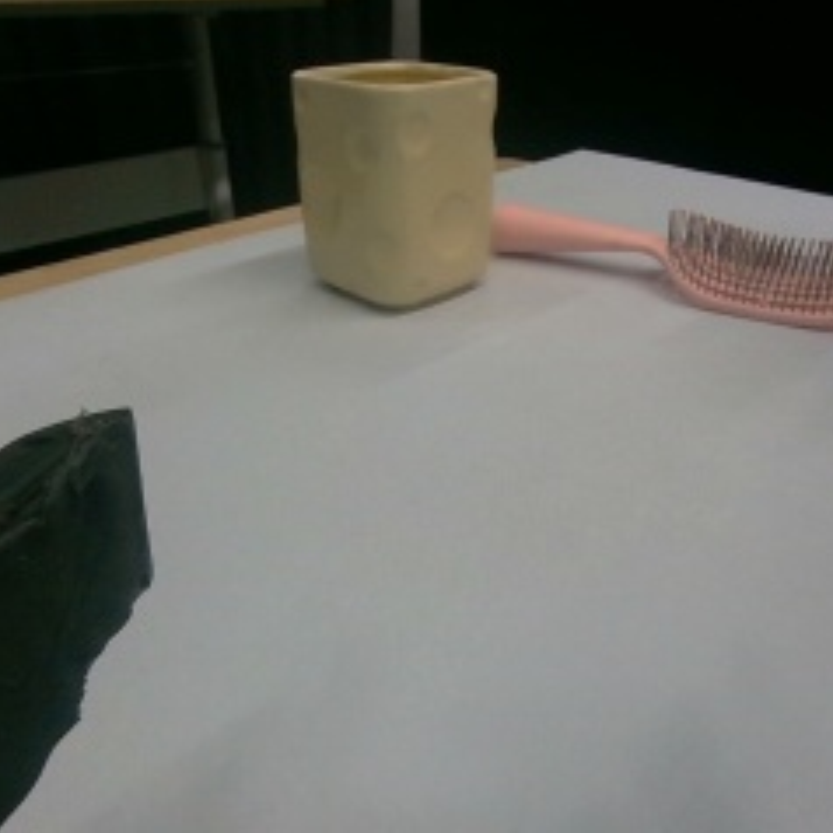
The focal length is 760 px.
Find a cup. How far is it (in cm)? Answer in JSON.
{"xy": [393, 117], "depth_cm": 34.0}
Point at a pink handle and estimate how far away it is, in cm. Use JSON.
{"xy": [533, 229], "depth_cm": 45.3}
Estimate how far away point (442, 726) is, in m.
0.183
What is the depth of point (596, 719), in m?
0.185
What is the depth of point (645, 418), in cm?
30.8
